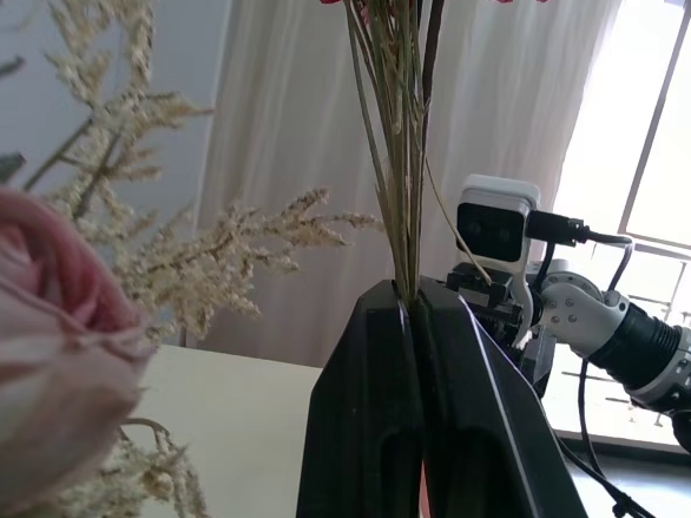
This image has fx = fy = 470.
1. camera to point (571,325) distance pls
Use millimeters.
That's 320 mm.
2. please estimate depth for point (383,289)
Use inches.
It's about 3 in away.
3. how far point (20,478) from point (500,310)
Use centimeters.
26 cm
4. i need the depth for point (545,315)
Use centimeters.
It's roughly 32 cm from the lens.
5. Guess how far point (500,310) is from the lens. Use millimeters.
About 283 mm from the camera.
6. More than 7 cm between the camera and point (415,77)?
Yes
